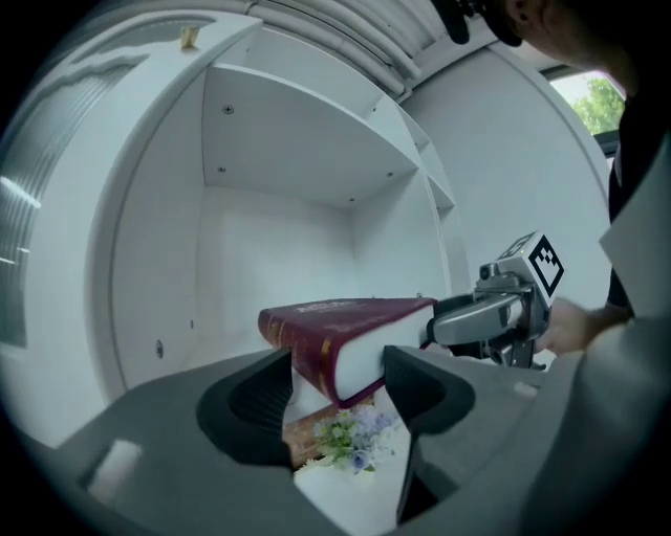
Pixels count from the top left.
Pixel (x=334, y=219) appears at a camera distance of 43 cm.
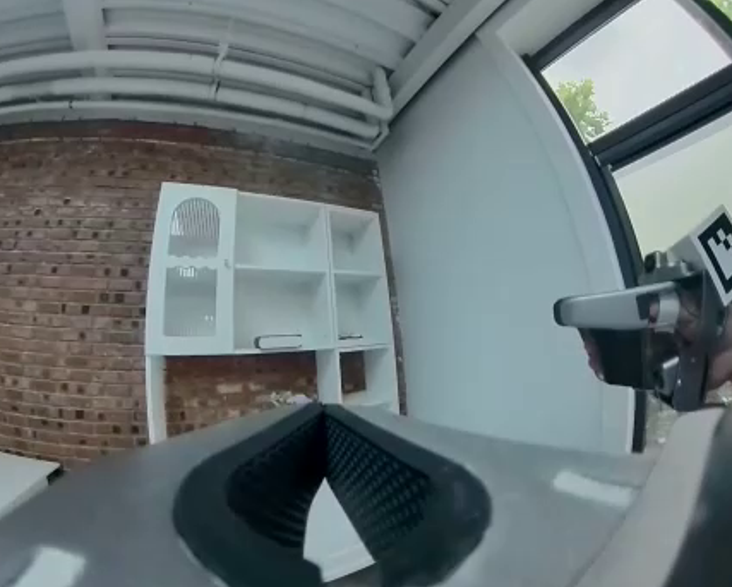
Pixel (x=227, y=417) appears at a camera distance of 100 cm.
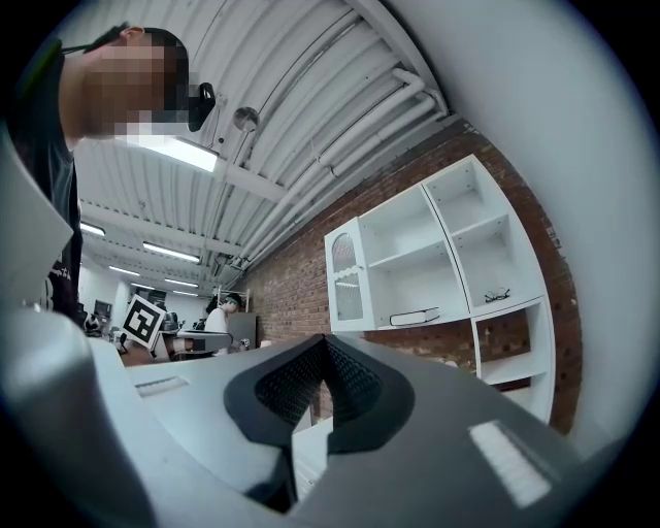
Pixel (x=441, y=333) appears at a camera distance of 69 cm.
